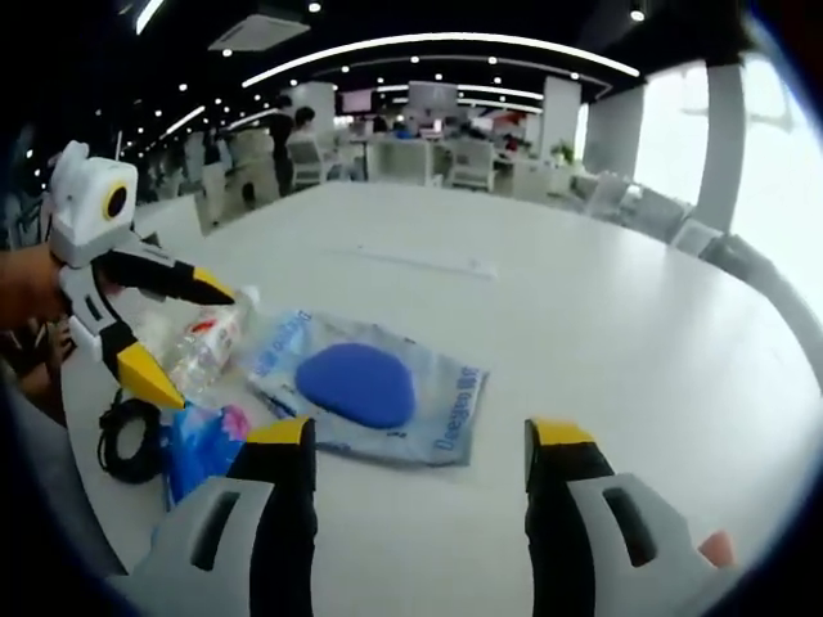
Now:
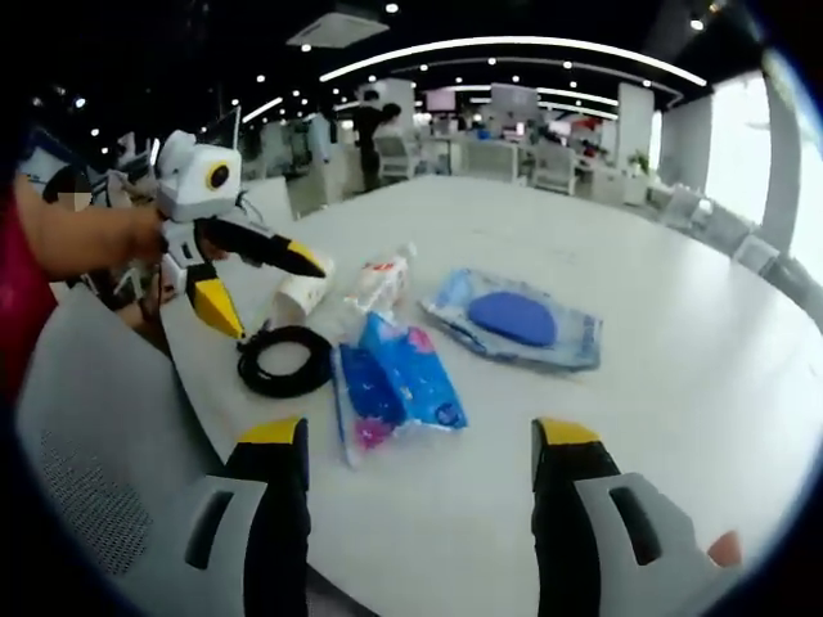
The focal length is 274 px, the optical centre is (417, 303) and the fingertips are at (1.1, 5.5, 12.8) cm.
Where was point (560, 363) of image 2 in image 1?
[410, 458]
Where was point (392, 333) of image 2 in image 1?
[204, 418]
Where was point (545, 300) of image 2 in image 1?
[407, 348]
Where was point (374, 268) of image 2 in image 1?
[193, 329]
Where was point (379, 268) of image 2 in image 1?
[198, 329]
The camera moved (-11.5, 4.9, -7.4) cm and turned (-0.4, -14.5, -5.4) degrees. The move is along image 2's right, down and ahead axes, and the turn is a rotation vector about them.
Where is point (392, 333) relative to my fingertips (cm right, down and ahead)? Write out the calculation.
In image 1: (204, 418)
Lens distortion: too large to triangulate
Depth by eye ≈ 27.0 cm
Right of the camera = (x - centre x) × depth / focal length = (392 - 417) × 27.0 / 274 = -2.5 cm
Down from the camera = (y - centre y) × depth / focal length = (333 - 303) × 27.0 / 274 = 3.0 cm
Offset = (right, down, depth) - fingertips = (-2.5, 3.0, 27.0) - (1.1, 5.5, 12.8) = (-3.6, -2.5, 14.2) cm
Would closing now pinch that exact spot? no
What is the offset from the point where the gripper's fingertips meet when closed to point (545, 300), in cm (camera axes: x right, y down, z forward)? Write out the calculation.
In image 1: (407, 348)
Lens distortion: too large to triangulate
Depth by eye ≈ 32.5 cm
Right of the camera ≈ 16.5 cm
Down from the camera ≈ -0.4 cm
Offset = (right, down, depth) - fingertips = (16.5, -0.4, 32.5) - (1.1, 5.5, 12.8) = (15.4, -5.9, 19.7) cm
Would closing now pinch that exact spot? no
